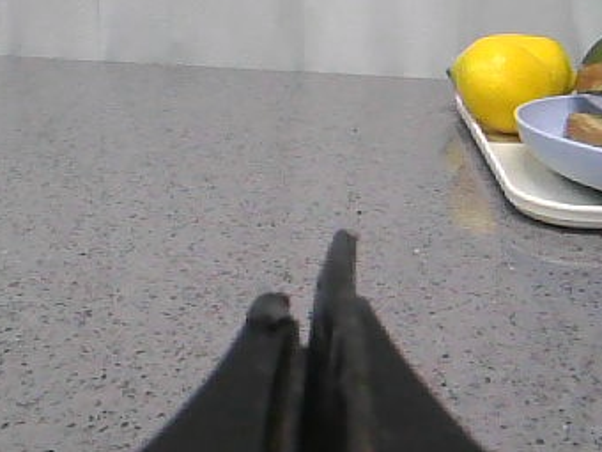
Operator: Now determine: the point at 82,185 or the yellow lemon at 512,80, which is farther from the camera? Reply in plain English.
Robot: Between the point at 82,185 and the yellow lemon at 512,80, the more distant from the lens is the yellow lemon at 512,80.
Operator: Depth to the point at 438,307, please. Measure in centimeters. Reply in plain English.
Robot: The z-distance from the camera to the point at 438,307 is 37.0 centimeters.
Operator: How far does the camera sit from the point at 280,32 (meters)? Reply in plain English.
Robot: The range from the camera to the point at 280,32 is 0.775 meters.
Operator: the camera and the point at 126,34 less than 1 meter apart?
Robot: yes
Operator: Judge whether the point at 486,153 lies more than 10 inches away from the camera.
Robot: yes
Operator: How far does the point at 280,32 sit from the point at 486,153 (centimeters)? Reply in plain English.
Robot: The point at 486,153 and the point at 280,32 sit about 30.0 centimeters from each other.
